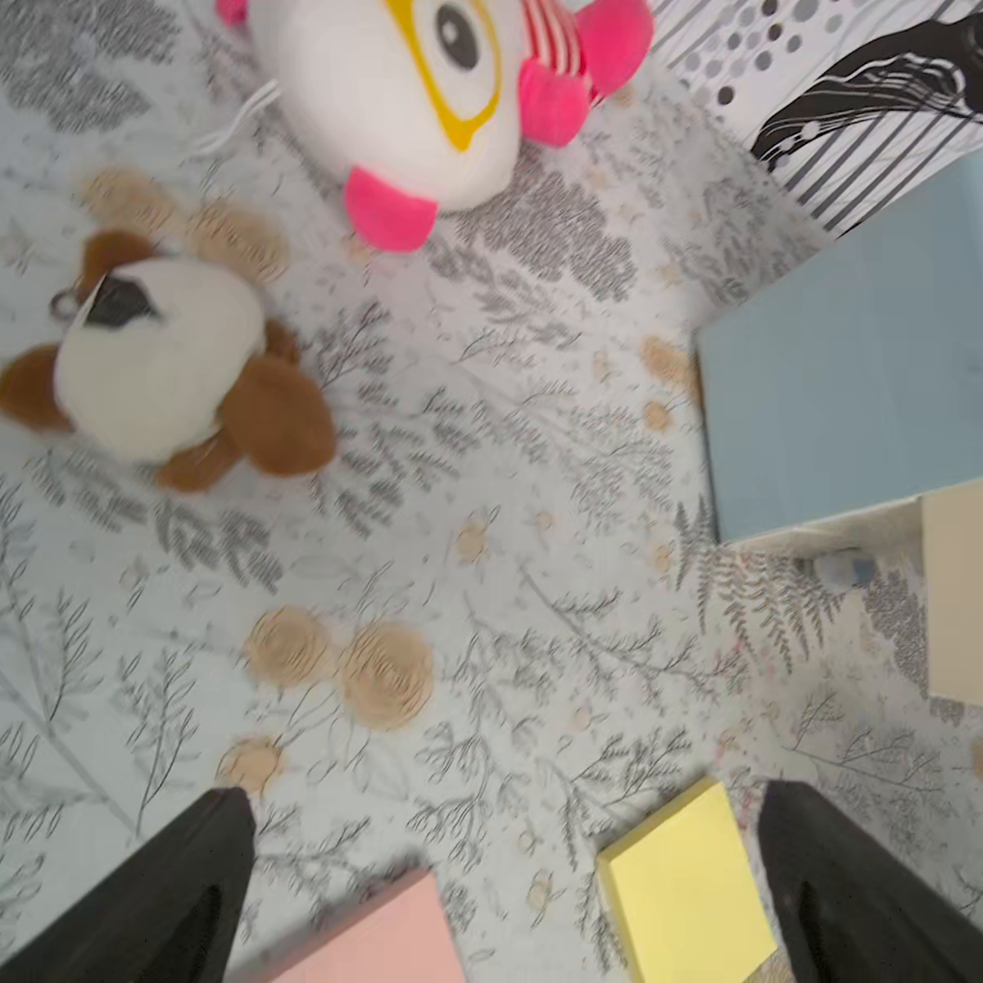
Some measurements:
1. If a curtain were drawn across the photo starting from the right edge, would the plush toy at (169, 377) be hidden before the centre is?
No
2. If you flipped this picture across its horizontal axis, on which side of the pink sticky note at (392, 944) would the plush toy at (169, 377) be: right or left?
Left
